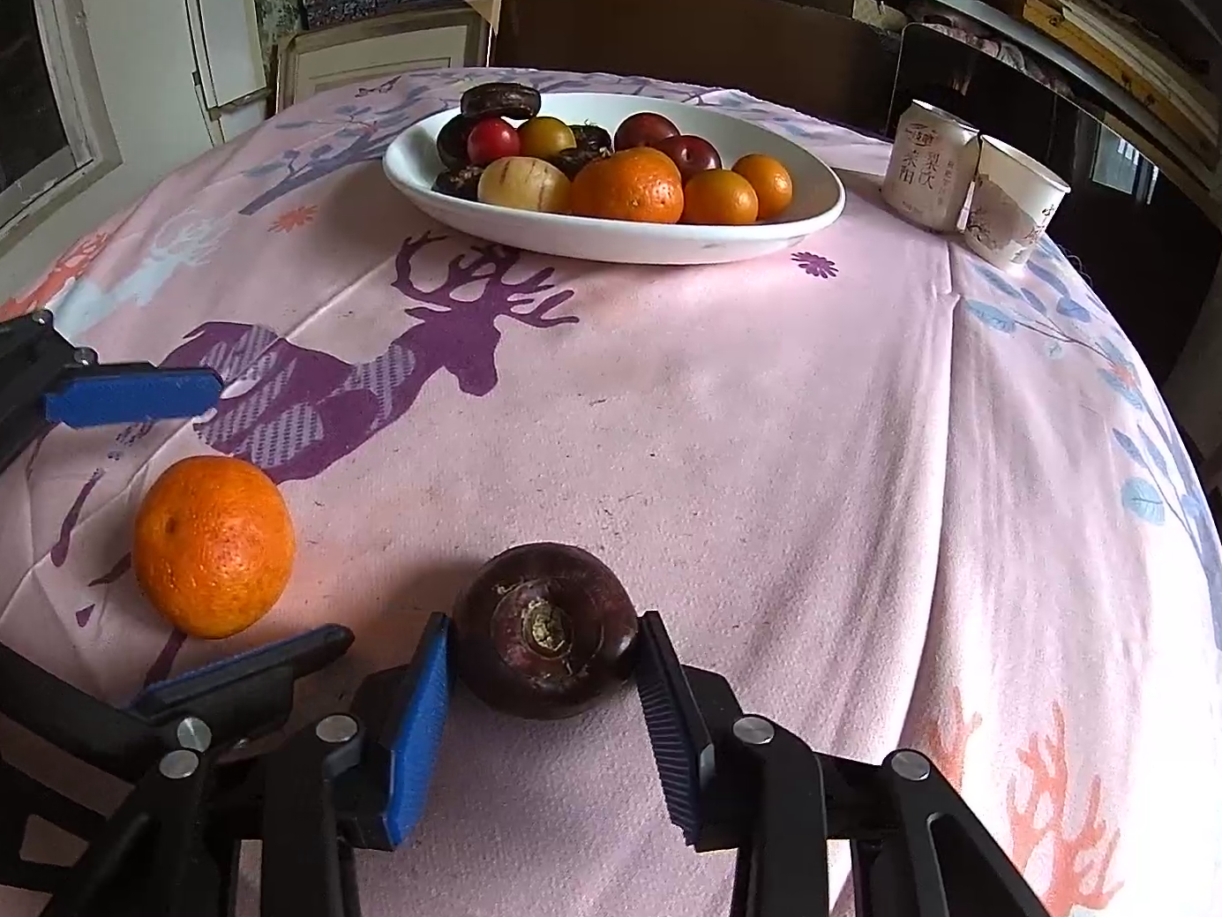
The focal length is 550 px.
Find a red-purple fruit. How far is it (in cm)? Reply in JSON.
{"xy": [639, 130], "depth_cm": 26.0}
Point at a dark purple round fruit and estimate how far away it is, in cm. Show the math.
Pixel: (545, 623)
Edge pixels: (455, 630), (636, 630)
Size in the image = 636 - 455 = 181 px
Actual size: about 3.8 cm
Depth = focal length * actual size / size in the image = 550 * 3.8 / 181 = 11.5 cm
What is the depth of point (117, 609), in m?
0.128
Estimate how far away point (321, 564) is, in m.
0.142
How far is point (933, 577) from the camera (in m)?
0.130
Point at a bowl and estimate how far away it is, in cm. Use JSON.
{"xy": [560, 229], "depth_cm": 18.8}
